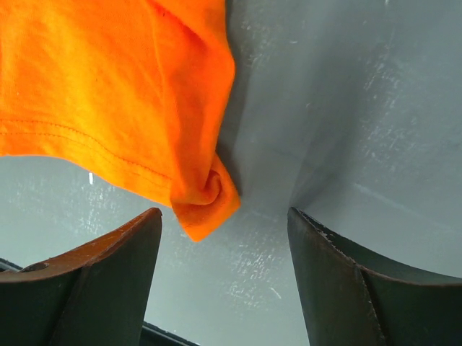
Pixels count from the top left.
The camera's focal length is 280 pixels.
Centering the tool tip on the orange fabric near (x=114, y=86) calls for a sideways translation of 53 mm to the left.
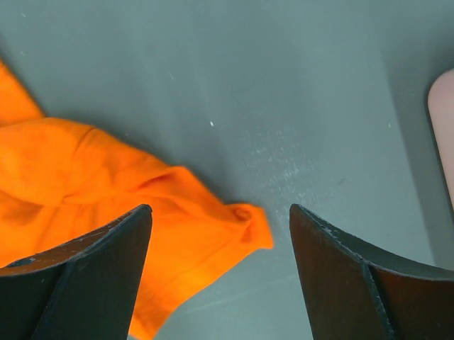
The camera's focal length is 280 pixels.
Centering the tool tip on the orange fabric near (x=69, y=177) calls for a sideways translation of 108 mm to the left.
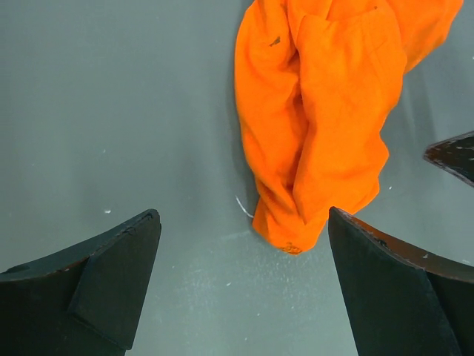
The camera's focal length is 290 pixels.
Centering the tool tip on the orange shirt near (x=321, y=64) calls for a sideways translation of 64 mm to the right.
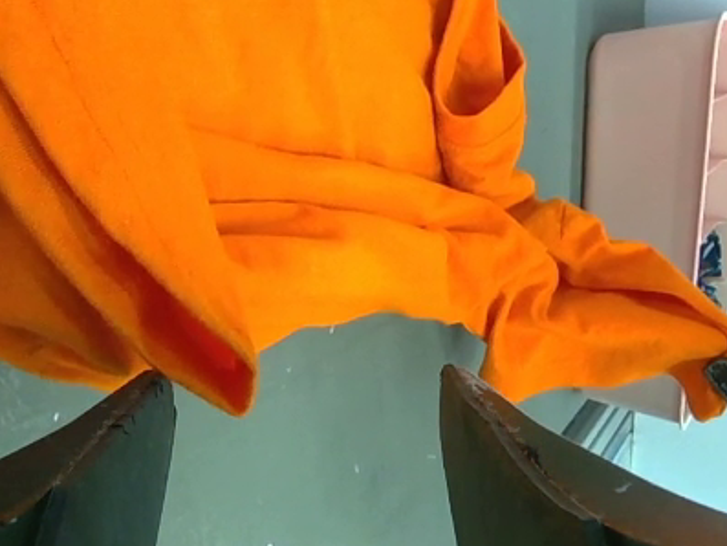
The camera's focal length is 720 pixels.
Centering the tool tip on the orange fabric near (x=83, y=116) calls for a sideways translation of 41 mm to the left.
